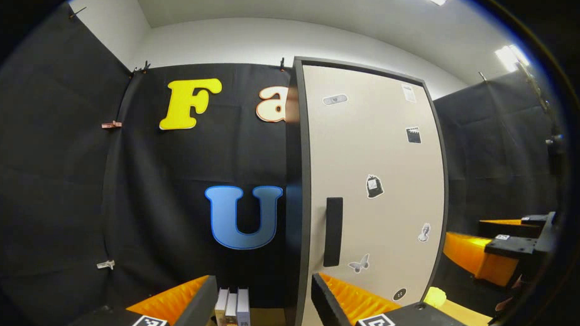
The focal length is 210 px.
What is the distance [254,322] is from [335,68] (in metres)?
1.029

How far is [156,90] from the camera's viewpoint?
0.811 m

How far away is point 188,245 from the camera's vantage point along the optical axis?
2.303 ft

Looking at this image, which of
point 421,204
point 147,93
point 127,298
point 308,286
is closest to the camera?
point 308,286

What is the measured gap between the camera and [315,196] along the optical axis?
36.7 centimetres

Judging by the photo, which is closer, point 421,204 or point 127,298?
point 421,204

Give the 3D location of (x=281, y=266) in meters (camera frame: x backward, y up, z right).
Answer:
(-0.758, -0.499, -0.026)

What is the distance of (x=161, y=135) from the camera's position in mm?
776

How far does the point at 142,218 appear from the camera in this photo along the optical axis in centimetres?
66.5

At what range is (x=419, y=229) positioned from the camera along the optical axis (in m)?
0.367

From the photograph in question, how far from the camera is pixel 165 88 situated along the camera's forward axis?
2.718ft

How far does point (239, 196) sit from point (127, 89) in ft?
2.952

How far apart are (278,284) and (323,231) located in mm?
607

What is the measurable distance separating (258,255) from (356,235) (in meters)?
0.551

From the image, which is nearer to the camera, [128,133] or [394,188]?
[394,188]

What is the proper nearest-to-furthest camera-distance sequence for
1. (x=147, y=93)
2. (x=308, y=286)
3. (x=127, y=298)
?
(x=308, y=286)
(x=127, y=298)
(x=147, y=93)

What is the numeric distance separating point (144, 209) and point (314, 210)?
74.3 cm

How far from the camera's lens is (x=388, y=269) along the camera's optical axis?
1.141 ft

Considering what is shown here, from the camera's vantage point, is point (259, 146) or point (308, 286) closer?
point (308, 286)

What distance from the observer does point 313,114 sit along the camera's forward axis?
402 millimetres

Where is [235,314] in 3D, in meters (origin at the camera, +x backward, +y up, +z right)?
(-0.364, -0.441, -0.125)

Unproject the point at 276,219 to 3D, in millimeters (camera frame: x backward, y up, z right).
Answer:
(-798, -265, -54)

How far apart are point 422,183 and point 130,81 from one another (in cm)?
135.6
